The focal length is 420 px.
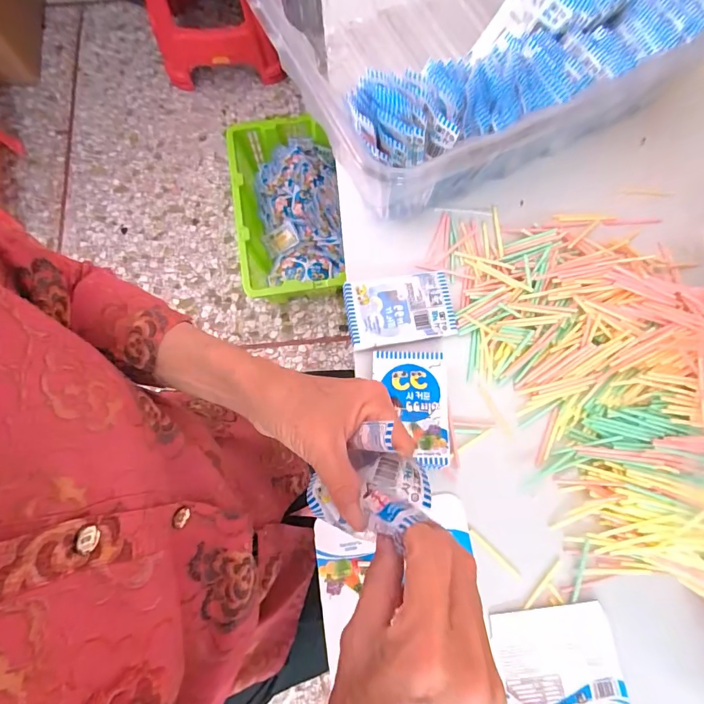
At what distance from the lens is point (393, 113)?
356 millimetres

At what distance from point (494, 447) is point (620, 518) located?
120 millimetres

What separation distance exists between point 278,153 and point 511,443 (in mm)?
958

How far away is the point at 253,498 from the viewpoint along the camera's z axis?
0.403 meters

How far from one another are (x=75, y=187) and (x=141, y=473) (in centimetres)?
124.2

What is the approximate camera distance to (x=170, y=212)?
1168mm

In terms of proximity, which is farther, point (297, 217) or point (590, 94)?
point (297, 217)

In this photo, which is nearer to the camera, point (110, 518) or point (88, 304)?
point (110, 518)

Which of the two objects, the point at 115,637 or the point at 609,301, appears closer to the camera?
the point at 115,637

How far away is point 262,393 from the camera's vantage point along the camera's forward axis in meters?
0.267

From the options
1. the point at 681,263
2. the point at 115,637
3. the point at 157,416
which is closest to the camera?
the point at 115,637

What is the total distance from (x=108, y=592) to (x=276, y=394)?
0.458 feet

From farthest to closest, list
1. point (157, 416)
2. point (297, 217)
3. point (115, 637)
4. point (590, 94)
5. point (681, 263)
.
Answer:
point (297, 217) → point (681, 263) → point (590, 94) → point (157, 416) → point (115, 637)

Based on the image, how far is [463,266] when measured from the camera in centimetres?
43.8

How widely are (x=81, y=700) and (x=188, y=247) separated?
3.602 ft

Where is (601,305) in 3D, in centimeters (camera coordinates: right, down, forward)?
(24.0, -4.5, 40.1)

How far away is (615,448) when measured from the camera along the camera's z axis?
0.377 m

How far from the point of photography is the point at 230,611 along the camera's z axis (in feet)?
1.017

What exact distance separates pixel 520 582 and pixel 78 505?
35.2 cm

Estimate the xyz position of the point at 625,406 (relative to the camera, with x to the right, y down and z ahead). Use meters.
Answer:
(0.249, 0.050, 0.378)

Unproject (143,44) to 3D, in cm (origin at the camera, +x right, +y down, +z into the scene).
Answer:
(-62.5, -92.3, 124.7)

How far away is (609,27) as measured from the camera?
42.0 cm

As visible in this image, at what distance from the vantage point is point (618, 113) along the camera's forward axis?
1.526ft
